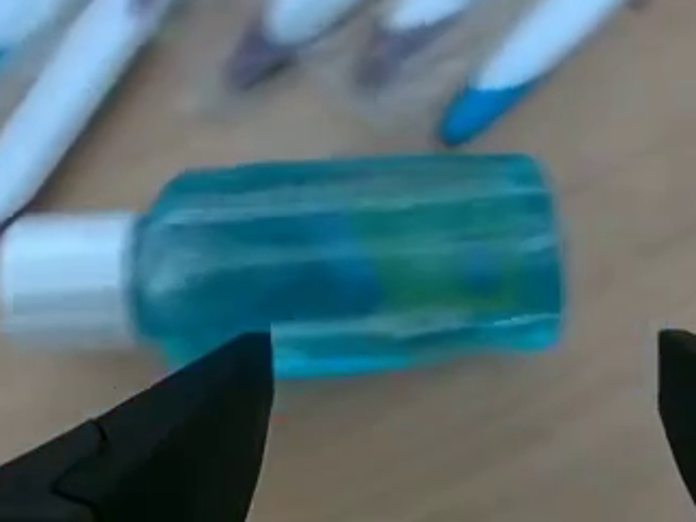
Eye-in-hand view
**Question:** How much farther away does the point at x=89, y=129 sit than the white cap at pixel x=65, y=280 (cm)?
**Answer:** 2.1 centimetres

**Question:** Estimate how far the point at x=168, y=450 lies from the white cap at pixel x=65, y=280 in the physical scene.
(1) 3.3 centimetres
(2) 2.2 centimetres
(3) 5.0 centimetres
(4) 1.5 centimetres
**Answer:** (3) 5.0 centimetres

**Question:** Depth estimate for the toothbrush handles at pixel x=93, y=11, please.
(1) 12.8 centimetres
(2) 7.3 centimetres
(3) 4.2 centimetres
(4) 2.4 centimetres
**Answer:** (1) 12.8 centimetres

**Question:** What's the range from the camera to the point at x=312, y=293?
(1) 6.8 centimetres
(2) 11.2 centimetres
**Answer:** (2) 11.2 centimetres

**Question:** Using depth, how far is the toothbrush handles at pixel x=93, y=11 from the point at x=312, y=293?
(1) 28.3 centimetres
(2) 6.7 centimetres
(3) 13.7 centimetres
**Answer:** (2) 6.7 centimetres

